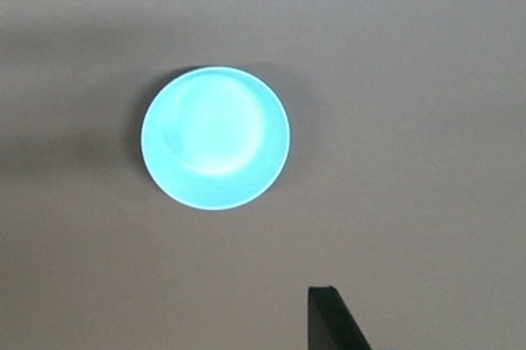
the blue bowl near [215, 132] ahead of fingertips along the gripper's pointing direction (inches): 12.8
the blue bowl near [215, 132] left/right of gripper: right
